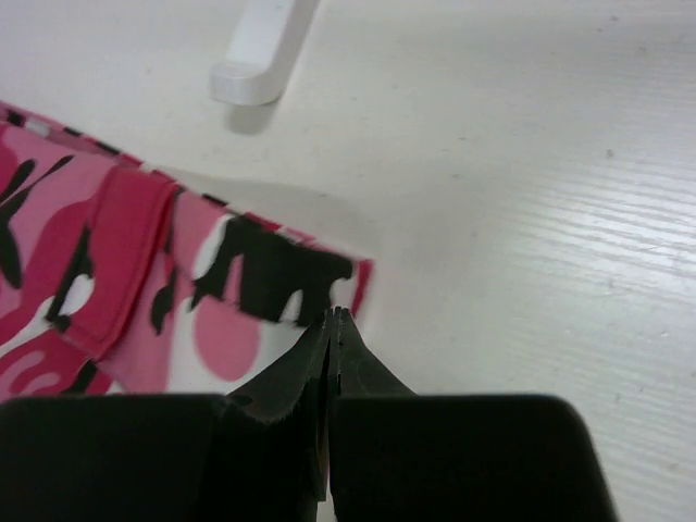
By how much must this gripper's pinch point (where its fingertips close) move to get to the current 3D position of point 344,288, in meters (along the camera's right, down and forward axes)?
(0.003, -0.009, 0.028)

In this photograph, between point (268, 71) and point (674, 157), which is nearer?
point (674, 157)

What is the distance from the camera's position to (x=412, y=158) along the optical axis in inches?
7.80

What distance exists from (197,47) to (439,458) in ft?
0.959

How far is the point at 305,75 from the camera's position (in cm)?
22.9

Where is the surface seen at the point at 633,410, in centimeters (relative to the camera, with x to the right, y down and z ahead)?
(10.0, 5.2, 15.0)

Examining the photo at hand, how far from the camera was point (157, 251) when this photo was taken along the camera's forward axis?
0.219 m

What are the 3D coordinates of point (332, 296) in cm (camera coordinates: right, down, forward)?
(-0.7, 1.3, 17.4)

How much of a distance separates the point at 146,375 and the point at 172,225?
7.3 cm

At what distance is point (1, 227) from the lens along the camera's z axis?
0.809 feet

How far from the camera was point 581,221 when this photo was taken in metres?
0.167

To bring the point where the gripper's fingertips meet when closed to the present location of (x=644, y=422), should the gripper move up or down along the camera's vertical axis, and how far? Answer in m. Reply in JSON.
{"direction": "down", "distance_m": 0.036}

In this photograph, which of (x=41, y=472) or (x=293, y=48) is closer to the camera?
(x=41, y=472)

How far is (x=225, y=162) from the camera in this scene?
0.238 m

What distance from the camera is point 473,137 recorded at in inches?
7.46

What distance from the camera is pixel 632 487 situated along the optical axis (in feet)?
0.481

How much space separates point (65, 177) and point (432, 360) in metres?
0.239

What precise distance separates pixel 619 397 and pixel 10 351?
0.954 feet

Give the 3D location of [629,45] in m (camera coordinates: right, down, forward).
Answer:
(0.113, -0.089, 0.172)

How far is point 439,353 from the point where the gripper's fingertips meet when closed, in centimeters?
5.4

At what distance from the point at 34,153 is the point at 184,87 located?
11.4 cm

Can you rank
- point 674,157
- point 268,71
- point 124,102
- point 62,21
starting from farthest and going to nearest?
point 62,21
point 124,102
point 268,71
point 674,157

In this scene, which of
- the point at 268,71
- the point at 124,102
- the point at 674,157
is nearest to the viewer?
the point at 674,157

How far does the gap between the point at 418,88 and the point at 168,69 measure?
0.166 meters

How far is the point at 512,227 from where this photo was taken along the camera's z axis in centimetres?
17.7

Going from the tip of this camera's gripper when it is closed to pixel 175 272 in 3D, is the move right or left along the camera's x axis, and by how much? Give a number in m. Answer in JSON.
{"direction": "left", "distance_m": 0.077}

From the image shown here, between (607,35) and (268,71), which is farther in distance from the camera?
(268,71)
